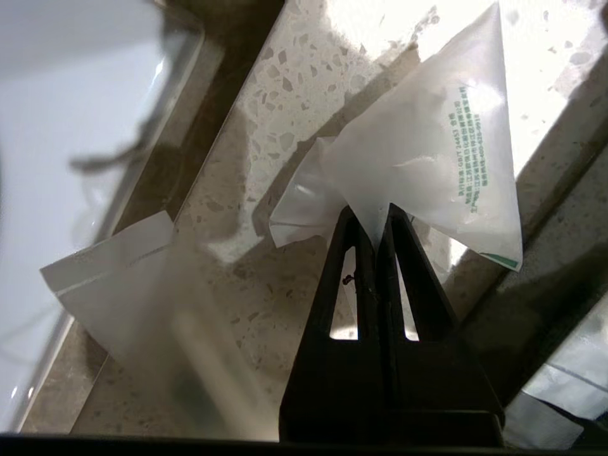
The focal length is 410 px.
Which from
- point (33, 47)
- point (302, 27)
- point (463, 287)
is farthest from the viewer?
point (33, 47)

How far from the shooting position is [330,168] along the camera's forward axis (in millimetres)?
123

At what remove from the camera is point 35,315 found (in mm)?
390

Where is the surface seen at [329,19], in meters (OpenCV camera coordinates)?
(0.008, -0.065, 0.129)

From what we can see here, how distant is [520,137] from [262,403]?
0.14 m

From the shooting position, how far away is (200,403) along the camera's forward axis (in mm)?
164

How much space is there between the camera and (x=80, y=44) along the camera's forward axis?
0.34m

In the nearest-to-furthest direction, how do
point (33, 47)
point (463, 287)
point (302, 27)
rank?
point (302, 27)
point (463, 287)
point (33, 47)

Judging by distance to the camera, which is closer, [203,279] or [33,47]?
[203,279]

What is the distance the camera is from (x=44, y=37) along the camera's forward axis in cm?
33.7

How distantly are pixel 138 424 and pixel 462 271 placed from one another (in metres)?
0.14

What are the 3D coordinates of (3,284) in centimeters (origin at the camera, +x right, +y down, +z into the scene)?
(-26.3, 5.0, 38.3)

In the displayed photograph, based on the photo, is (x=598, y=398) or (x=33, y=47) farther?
(x=33, y=47)

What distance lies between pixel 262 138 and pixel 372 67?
0.04 meters

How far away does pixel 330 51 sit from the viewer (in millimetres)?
131

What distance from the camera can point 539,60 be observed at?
13.3cm

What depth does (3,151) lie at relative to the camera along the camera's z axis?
1.178ft

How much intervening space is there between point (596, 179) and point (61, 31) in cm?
37.6

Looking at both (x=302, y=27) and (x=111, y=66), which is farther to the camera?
(x=111, y=66)

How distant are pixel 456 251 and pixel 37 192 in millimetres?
356

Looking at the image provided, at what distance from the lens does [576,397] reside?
0.481 feet

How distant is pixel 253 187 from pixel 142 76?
10.09 inches

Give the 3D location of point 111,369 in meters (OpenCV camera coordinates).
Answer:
(-0.073, 0.054, 0.162)
